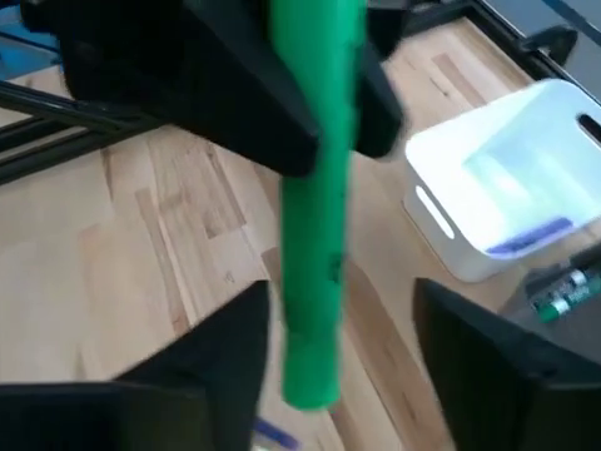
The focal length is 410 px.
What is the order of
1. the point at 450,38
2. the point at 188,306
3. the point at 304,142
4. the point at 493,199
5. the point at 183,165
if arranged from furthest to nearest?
the point at 450,38, the point at 183,165, the point at 493,199, the point at 188,306, the point at 304,142

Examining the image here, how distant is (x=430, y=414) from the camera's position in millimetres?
339

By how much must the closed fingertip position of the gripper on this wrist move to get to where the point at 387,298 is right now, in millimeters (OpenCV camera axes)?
(72, 52, 281)

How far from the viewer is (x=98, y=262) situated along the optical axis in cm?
43.2

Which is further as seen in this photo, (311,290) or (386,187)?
(386,187)

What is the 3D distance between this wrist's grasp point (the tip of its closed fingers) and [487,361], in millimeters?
45

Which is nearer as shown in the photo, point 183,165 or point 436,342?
point 436,342

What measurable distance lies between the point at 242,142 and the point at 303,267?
0.03 meters

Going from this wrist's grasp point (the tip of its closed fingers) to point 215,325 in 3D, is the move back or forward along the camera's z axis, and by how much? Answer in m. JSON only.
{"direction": "back", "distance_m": 0.031}

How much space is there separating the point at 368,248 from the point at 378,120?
33.5cm

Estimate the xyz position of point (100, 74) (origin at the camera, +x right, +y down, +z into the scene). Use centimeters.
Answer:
(-5.3, -4.0, 10.7)

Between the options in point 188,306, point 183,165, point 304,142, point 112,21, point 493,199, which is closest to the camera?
point 304,142

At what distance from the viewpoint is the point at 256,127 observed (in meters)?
0.08

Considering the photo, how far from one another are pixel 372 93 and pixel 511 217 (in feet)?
1.28

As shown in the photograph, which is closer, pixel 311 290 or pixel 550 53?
pixel 311 290

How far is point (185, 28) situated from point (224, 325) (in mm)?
60

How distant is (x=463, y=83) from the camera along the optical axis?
51.8 cm

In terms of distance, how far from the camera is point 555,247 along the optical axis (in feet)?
1.29

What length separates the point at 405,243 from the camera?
1.367 feet

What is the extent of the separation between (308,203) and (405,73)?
1.654 feet

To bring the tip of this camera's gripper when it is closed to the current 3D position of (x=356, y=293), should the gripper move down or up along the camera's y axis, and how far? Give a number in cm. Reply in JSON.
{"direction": "down", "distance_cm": 4.8}

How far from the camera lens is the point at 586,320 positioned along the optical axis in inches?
14.21

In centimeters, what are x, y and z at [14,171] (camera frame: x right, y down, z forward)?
(-34.4, -6.5, 48.8)

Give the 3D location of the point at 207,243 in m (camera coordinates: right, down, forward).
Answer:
(-0.099, 0.019, 0.433)

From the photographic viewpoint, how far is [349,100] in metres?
0.08

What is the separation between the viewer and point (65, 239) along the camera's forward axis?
447 millimetres

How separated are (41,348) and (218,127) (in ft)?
1.32
